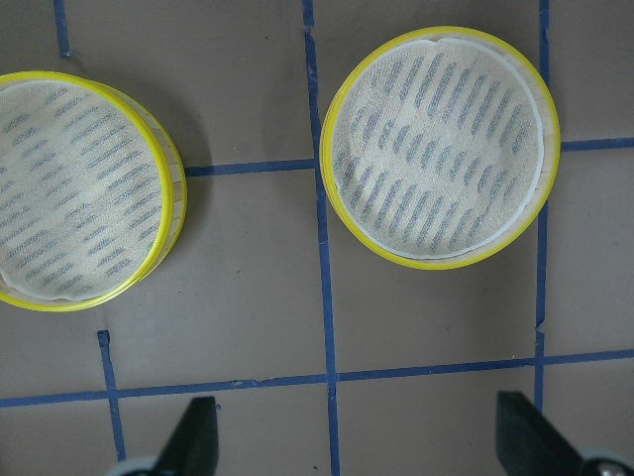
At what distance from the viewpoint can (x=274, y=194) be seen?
48.6 centimetres

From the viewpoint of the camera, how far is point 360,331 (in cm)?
51.3

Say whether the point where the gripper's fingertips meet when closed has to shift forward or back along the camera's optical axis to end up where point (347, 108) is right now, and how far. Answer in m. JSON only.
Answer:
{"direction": "forward", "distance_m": 0.283}

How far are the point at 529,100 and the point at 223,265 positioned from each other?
349mm

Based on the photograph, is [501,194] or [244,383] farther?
[244,383]

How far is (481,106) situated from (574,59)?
117mm

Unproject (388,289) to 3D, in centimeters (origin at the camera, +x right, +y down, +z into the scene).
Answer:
(7.7, 5.6, 50.8)

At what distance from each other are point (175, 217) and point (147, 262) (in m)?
0.052

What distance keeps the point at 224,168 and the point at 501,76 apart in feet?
0.947

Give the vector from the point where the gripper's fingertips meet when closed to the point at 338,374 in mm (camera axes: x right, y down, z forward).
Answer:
(10, 96, 360)

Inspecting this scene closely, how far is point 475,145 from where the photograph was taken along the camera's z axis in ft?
1.516

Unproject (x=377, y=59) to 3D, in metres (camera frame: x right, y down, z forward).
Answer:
(0.055, -0.166, 0.431)

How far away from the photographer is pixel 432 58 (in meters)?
0.440

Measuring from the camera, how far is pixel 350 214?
45.8 cm

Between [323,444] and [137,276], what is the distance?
0.289 m

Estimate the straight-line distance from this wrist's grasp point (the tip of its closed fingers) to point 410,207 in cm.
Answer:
33.2

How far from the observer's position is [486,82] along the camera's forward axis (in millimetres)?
448

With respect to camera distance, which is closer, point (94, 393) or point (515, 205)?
point (515, 205)

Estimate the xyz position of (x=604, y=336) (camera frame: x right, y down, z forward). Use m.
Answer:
(0.325, 0.112, 0.522)

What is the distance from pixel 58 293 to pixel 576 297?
1.796ft

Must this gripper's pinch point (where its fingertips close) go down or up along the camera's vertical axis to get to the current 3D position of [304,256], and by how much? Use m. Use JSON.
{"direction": "up", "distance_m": 0.038}

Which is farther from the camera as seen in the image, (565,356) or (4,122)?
(565,356)

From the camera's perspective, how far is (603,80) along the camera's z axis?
0.477 metres

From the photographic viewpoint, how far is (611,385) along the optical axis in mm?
532

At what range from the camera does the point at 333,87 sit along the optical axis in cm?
47.2
